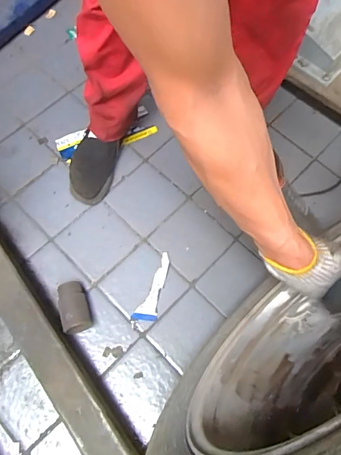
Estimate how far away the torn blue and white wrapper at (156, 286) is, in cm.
82.5
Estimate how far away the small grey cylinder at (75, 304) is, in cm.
77.6
